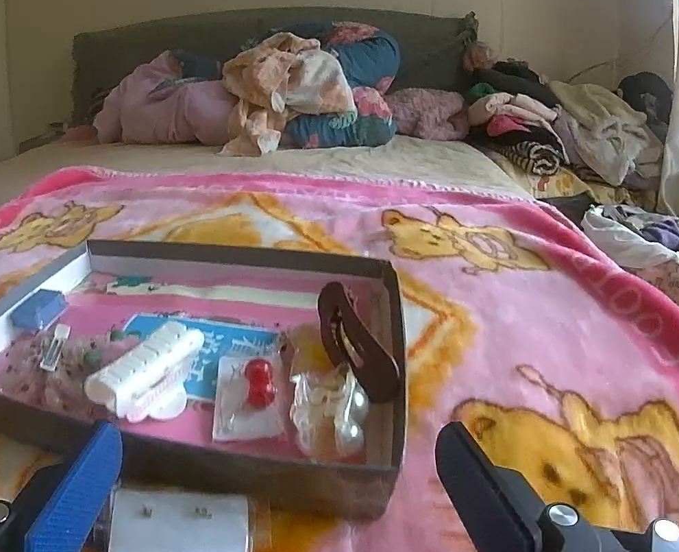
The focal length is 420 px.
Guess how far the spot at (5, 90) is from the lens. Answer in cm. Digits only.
202.0
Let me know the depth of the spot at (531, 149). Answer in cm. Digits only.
139.6
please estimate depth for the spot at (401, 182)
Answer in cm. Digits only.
77.7
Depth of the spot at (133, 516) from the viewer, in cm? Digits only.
14.7
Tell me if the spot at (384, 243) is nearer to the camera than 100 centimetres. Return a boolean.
True
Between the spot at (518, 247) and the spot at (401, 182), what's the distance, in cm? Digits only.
31.3
